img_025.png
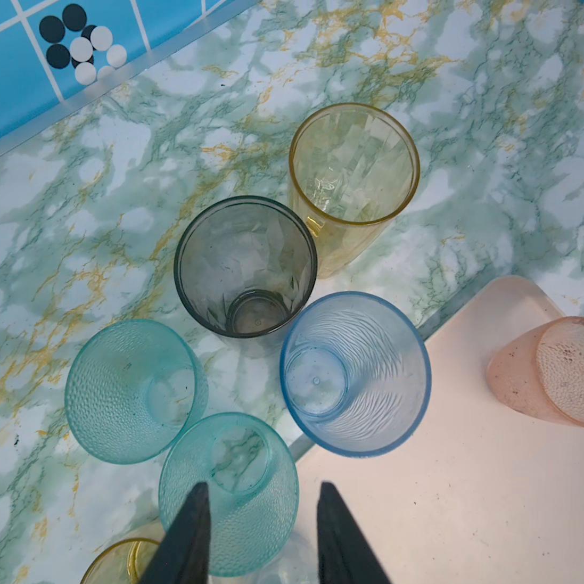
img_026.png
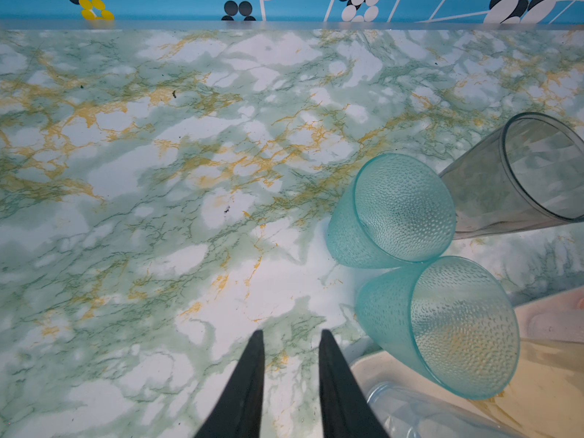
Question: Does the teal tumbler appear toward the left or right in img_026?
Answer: right

